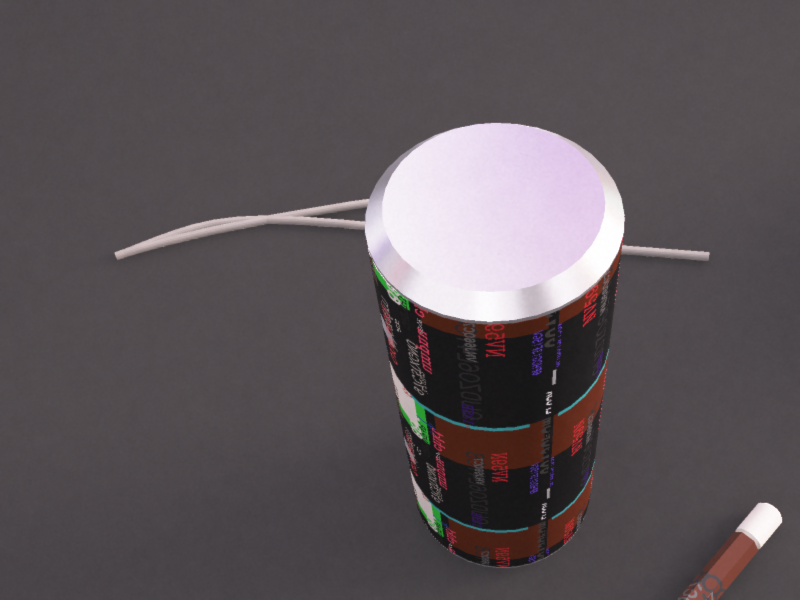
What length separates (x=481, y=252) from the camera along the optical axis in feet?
0.66

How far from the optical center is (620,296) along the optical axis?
0.35 metres

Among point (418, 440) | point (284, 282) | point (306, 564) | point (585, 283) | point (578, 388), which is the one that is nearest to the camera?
point (585, 283)

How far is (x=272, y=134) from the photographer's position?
417 mm

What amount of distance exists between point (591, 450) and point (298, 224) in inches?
6.36

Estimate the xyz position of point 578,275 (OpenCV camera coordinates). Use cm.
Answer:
(3.4, -0.5, 19.8)

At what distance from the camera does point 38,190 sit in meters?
0.41

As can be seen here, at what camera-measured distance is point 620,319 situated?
35.0cm

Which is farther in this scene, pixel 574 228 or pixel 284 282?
pixel 284 282

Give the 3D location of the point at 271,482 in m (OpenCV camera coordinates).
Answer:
(-0.041, 0.058, 0.326)

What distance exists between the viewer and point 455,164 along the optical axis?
0.709 feet

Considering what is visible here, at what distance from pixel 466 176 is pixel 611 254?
0.03 m

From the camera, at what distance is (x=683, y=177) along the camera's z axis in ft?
1.26

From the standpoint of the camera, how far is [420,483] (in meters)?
0.28

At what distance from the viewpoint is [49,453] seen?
0.34 metres

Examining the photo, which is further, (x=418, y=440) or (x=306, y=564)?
(x=306, y=564)

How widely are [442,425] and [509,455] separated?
18mm

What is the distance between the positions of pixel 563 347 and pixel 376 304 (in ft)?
0.52

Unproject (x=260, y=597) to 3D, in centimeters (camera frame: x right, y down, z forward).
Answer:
(-4.1, 8.8, 30.4)

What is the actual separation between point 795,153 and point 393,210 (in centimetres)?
23.3

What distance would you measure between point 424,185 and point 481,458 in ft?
0.23

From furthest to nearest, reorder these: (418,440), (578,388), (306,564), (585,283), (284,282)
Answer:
(284,282) → (306,564) → (418,440) → (578,388) → (585,283)

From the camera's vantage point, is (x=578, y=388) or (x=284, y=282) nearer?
(x=578, y=388)
